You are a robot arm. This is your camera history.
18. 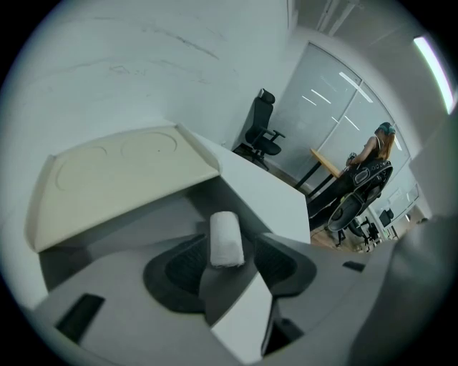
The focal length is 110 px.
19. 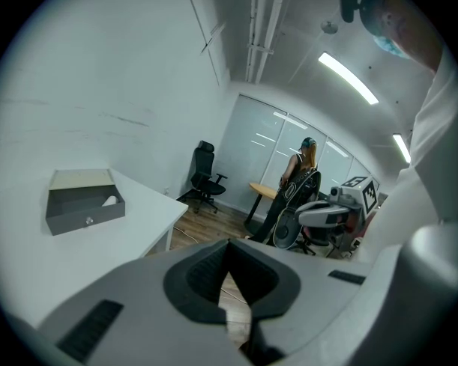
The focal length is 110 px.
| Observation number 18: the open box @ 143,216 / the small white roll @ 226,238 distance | 11.4 cm |
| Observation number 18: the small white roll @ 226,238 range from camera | 11.1 cm |
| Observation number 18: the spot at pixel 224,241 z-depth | 10.9 cm |
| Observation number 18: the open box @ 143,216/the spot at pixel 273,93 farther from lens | The spot at pixel 273,93 |
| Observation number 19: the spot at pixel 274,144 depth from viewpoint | 206.5 cm |
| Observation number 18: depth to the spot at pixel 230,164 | 28.1 cm |
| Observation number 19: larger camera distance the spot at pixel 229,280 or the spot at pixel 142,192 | The spot at pixel 229,280 |
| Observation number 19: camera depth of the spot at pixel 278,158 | 210.9 cm |
